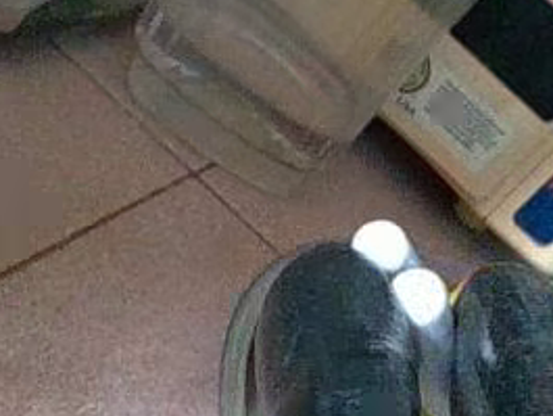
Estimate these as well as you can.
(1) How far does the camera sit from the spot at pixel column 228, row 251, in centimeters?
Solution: About 25.1 centimeters.
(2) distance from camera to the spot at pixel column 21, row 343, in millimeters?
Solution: Looks like 185 millimeters.
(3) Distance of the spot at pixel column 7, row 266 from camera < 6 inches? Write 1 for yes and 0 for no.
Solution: 0
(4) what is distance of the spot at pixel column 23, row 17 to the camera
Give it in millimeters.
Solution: It's roughly 238 millimeters from the lens.
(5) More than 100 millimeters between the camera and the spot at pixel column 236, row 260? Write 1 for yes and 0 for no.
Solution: 1
